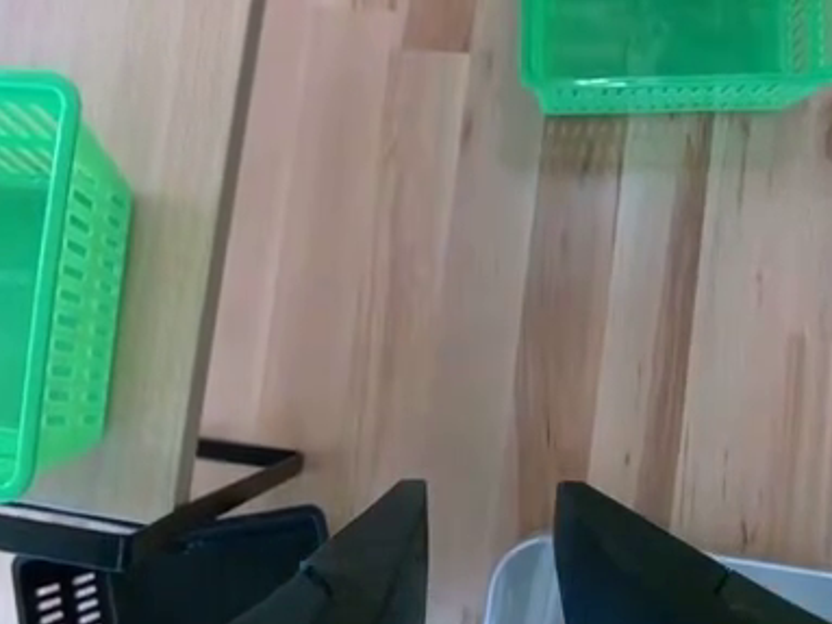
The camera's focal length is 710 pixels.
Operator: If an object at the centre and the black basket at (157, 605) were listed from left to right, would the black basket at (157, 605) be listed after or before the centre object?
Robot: before
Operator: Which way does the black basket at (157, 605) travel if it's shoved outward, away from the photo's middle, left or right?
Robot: left
